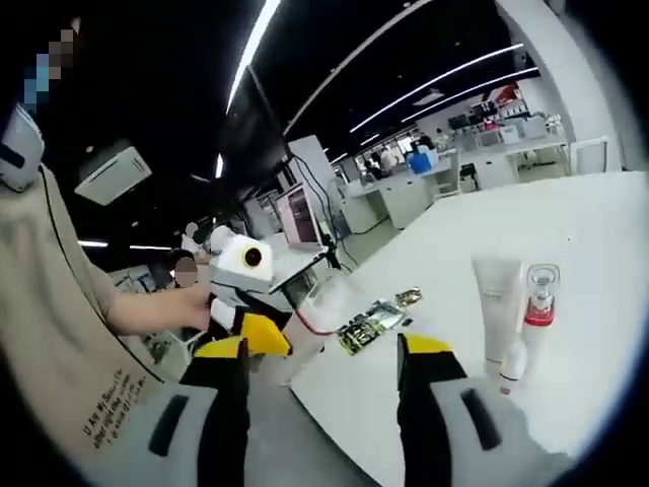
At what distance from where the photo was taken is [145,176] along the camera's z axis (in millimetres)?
2110

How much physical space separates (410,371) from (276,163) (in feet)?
2.018

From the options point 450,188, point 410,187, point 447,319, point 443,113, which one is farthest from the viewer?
point 443,113

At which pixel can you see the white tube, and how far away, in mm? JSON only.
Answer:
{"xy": [497, 302], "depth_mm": 164}

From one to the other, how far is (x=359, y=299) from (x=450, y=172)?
216.2cm

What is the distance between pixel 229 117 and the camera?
713mm

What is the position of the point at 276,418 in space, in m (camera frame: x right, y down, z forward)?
(-0.084, 0.322, 0.289)

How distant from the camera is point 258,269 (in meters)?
0.254

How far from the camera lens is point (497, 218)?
555mm

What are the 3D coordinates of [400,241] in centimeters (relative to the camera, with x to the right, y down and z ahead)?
(32.1, -0.6, 83.9)

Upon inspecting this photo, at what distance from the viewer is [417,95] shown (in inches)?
151.81

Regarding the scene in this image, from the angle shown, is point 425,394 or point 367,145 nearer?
point 425,394

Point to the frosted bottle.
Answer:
(322,301)

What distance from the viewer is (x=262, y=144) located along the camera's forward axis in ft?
1.989

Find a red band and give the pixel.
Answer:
(322, 331)

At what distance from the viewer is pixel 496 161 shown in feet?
5.017

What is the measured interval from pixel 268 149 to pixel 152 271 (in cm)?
546.8

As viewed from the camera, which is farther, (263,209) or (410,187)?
(263,209)

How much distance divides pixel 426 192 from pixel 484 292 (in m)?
2.664

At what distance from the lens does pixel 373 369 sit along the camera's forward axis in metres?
0.332

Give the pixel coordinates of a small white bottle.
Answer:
(514, 365)

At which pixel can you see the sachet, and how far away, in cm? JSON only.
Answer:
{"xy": [373, 320], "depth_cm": 46.6}
